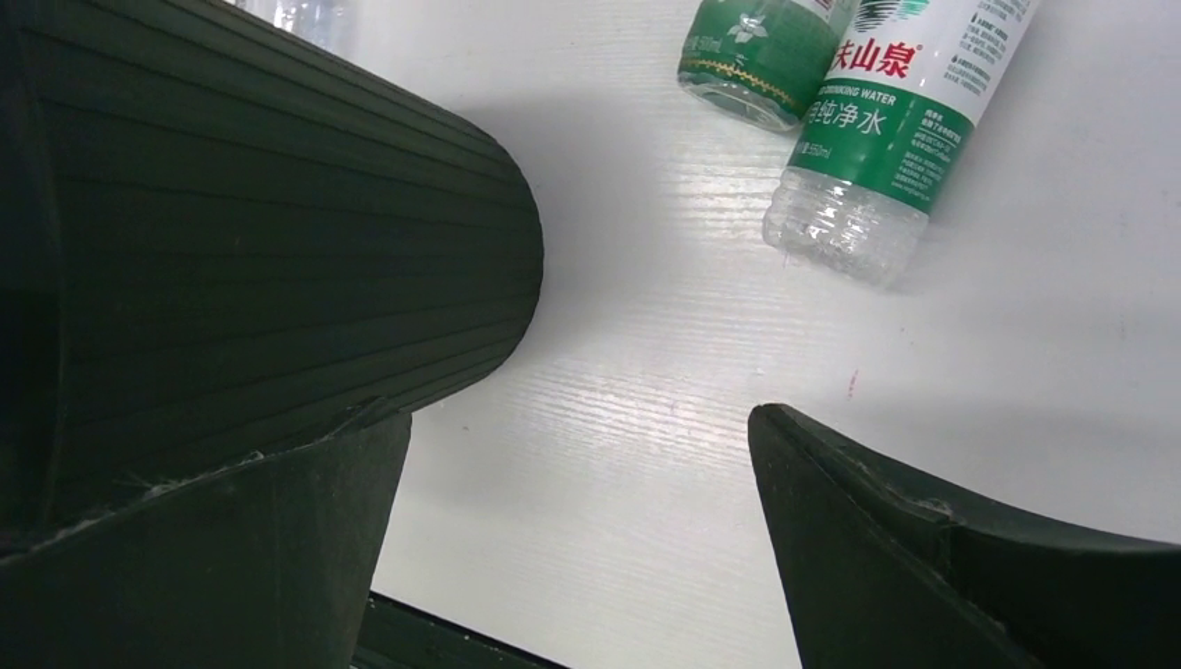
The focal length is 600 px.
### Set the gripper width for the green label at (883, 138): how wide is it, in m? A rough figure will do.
0.04 m

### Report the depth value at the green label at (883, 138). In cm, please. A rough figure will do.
23 cm

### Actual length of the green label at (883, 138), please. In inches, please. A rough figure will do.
2 in

